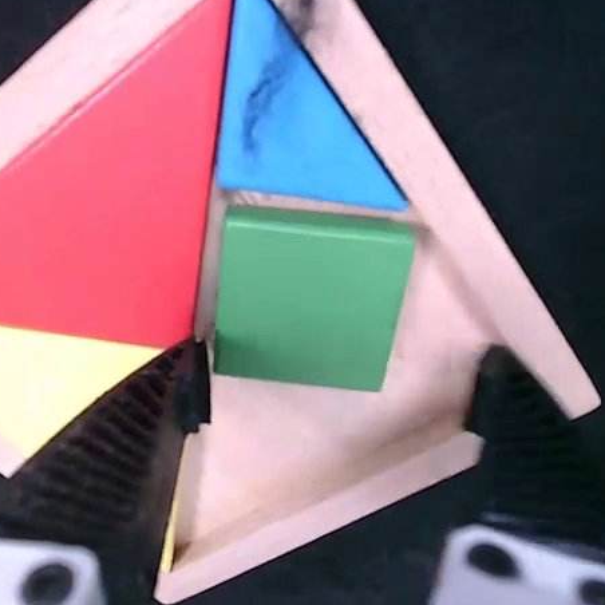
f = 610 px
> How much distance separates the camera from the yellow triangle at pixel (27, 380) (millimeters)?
135mm.
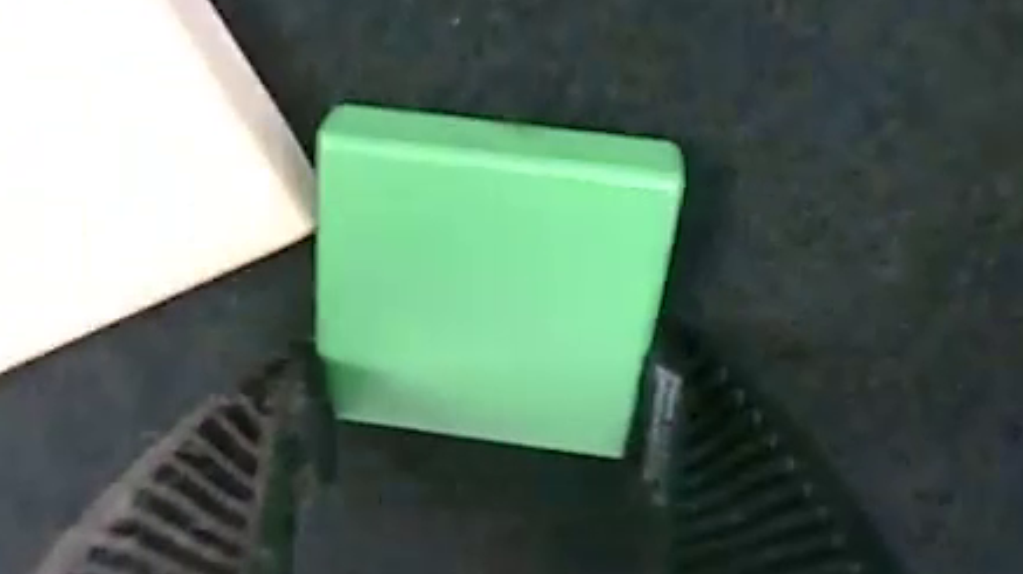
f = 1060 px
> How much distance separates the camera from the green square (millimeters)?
108mm.
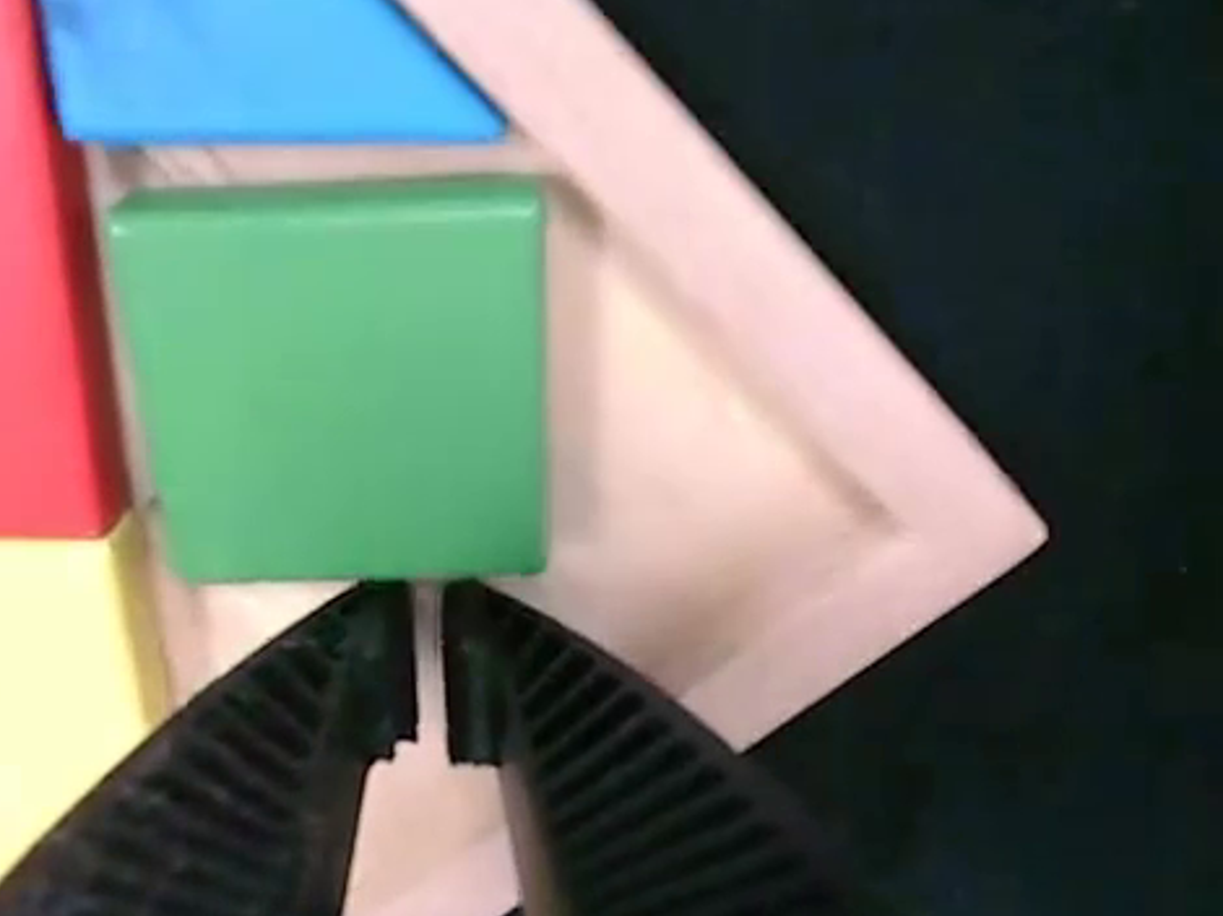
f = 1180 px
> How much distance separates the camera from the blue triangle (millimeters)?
89mm.
